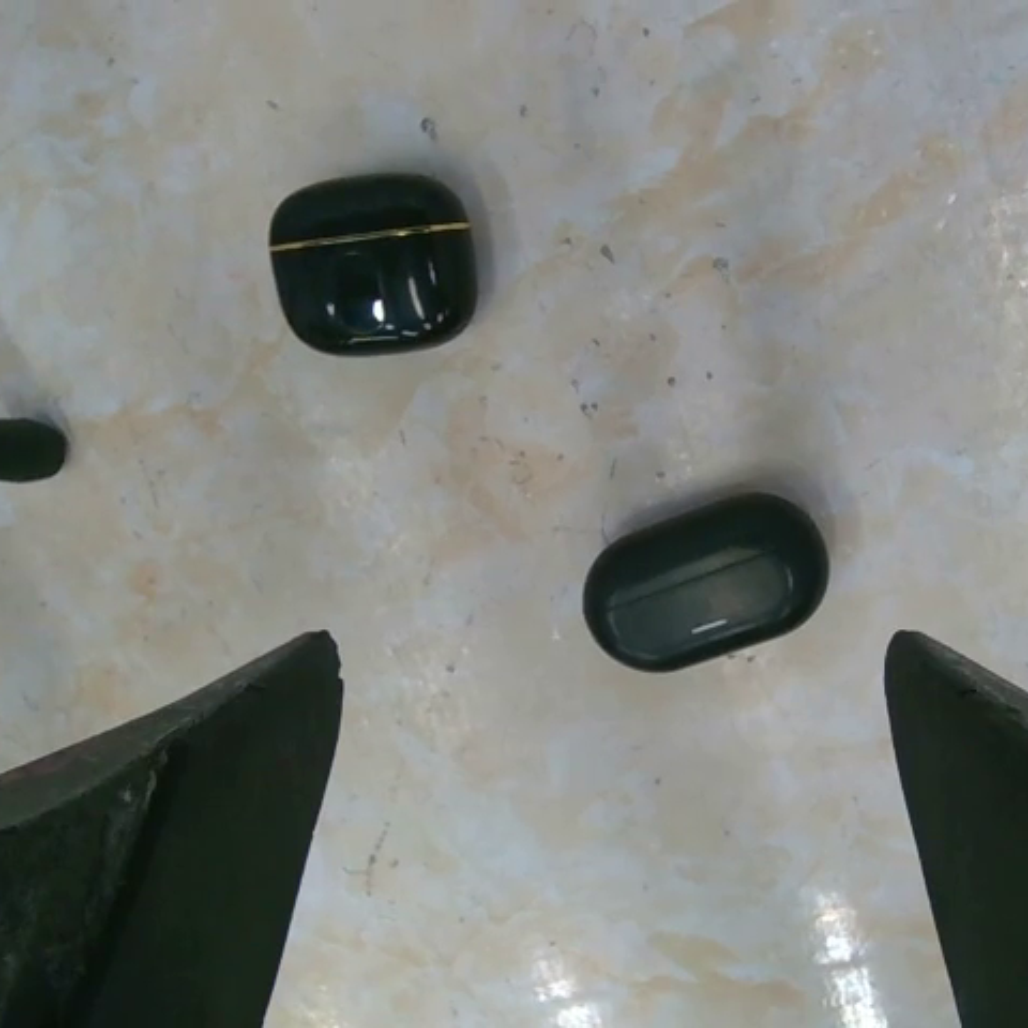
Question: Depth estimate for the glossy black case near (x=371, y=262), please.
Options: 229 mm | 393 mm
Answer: 229 mm

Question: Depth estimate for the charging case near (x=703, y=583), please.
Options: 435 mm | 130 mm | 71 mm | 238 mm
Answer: 238 mm

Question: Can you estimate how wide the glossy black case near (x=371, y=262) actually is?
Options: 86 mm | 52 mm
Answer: 52 mm

